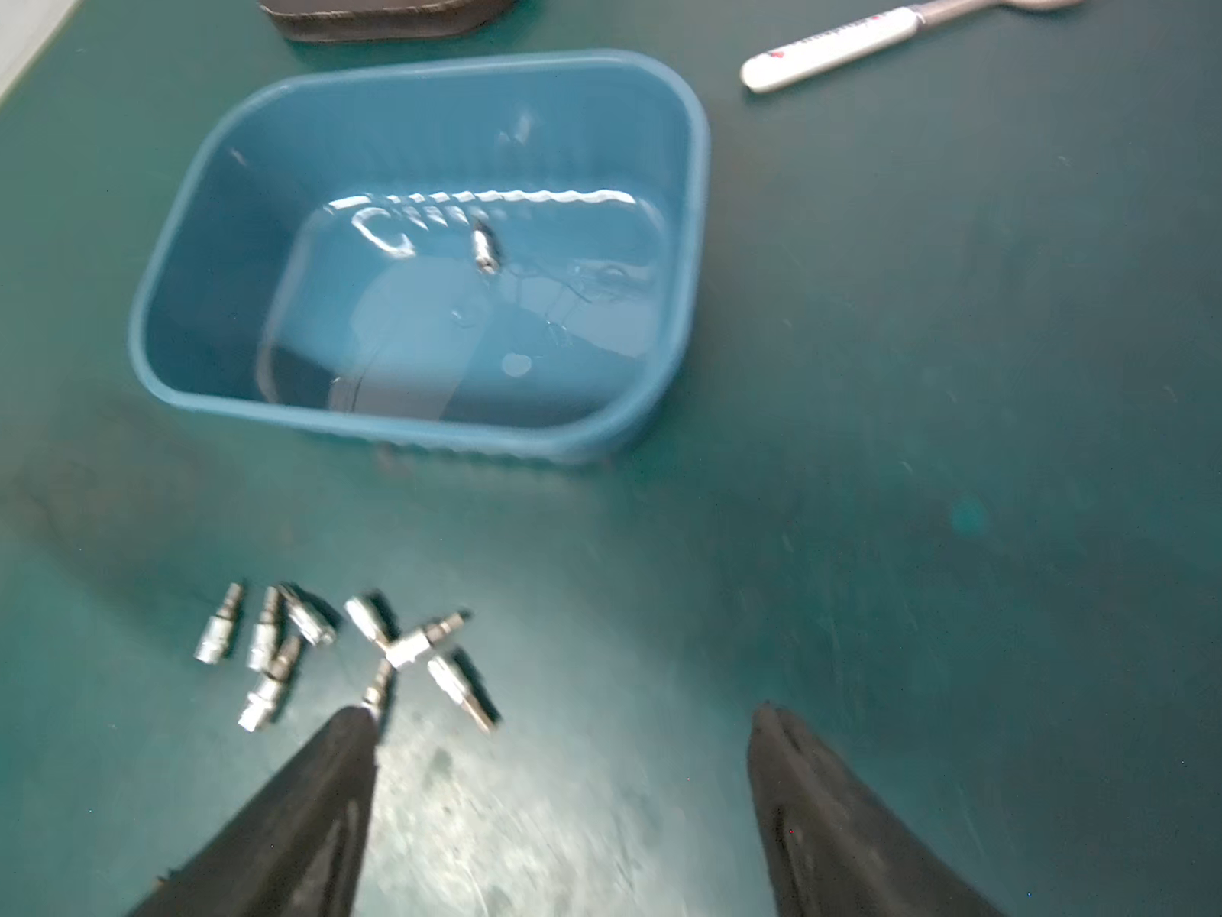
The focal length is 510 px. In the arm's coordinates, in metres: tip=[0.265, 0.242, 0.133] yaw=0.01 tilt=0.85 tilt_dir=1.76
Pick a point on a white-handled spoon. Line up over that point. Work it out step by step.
White-handled spoon: at (827, 43)
Spot straight below the gripper: (621, 703)
Error right in the image: about 0.124 m
Error up in the image: about 0.302 m
Image right, in the arm's axes = (cos(yaw), sin(yaw)) = (cos(0.01), sin(0.01)) = (1.000, 0.010)
Image up, in the arm's axes = (-sin(yaw), cos(yaw)) = (-0.010, 1.000)
Move = error right * image right + error up * image up = 0.124 * (1.000, 0.010) + 0.302 * (-0.010, 1.000) = (0.121, 0.303) m
Goal = tip + move = (0.265, 0.242) + (0.121, 0.303) = (0.386, 0.545) m
Distance to move = sqrt(0.121^2 + 0.303^2) = 0.326 m
Lined up to begin with (within 0.02 m)? 0.326 >= 0.02, so no
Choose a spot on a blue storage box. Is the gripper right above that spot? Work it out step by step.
Blue storage box: at (216, 261)
Spot straight below the gripper: (621, 703)
Error right in the image: about -0.196 m
Error up in the image: about 0.194 m
Image right, in the arm's axes = (cos(yaw), sin(yaw)) = (cos(0.01), sin(0.01)) = (1.000, 0.010)
Image up, in the arm's axes = (-sin(yaw), cos(yaw)) = (-0.010, 1.000)
Move = error right * image right + error up * image up = -0.196 * (1.000, 0.010) + 0.194 * (-0.010, 1.000) = (-0.198, 0.192) m
Goal = tip + move = (0.265, 0.242) + (-0.198, 0.192) = (0.067, 0.434) m
Distance to move = sqrt((-0.198)^2 + 0.192^2) = 0.276 m
Lined up (within 0.02 m)? 0.276 >= 0.02, so no
